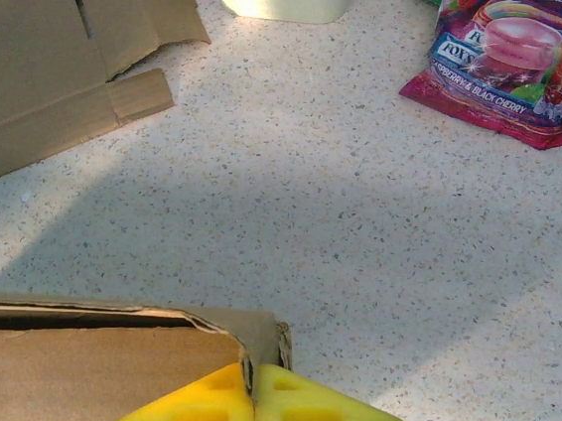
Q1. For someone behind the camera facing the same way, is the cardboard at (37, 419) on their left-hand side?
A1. yes

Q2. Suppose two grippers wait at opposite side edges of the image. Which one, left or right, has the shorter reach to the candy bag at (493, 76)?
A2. right

